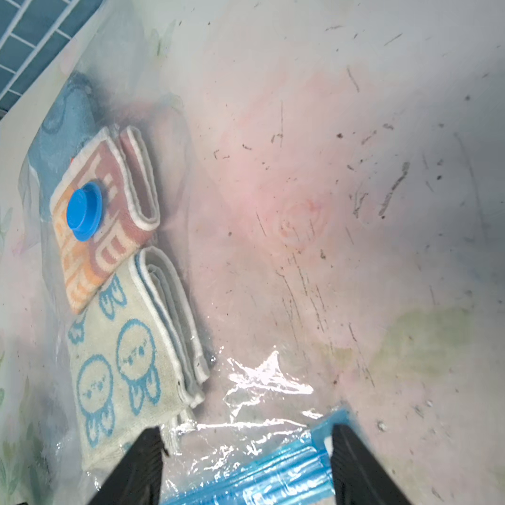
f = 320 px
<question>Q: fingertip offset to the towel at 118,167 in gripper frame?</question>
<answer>0.112 m to the left, 0.028 m up, 0.233 m forward</answer>
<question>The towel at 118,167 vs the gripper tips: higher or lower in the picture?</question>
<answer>higher</answer>
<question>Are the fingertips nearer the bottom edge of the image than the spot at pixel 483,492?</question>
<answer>no</answer>
